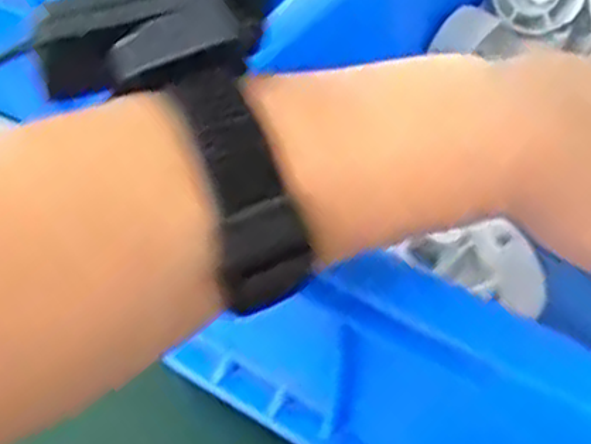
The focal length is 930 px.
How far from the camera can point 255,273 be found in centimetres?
24.4

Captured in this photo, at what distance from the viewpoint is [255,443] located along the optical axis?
1.310ft

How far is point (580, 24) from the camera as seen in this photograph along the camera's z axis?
55.2 cm

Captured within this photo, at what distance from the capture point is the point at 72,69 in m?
0.256

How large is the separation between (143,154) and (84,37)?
45 millimetres

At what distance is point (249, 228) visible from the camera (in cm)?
23.5

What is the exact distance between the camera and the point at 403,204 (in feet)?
0.814

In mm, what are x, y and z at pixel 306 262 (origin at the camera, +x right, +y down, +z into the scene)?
(2, 10, 248)

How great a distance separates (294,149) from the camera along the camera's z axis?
238 millimetres

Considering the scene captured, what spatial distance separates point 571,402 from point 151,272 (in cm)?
12.6

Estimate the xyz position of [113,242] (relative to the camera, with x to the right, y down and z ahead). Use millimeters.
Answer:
(-45, 5, 230)

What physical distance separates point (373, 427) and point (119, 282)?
16.6cm

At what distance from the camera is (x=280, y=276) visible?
0.248 metres

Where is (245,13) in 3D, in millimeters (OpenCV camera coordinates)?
(-15, -60, 265)

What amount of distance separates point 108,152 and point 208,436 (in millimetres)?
208

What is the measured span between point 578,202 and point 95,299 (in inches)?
5.41

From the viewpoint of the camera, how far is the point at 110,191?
22.3cm
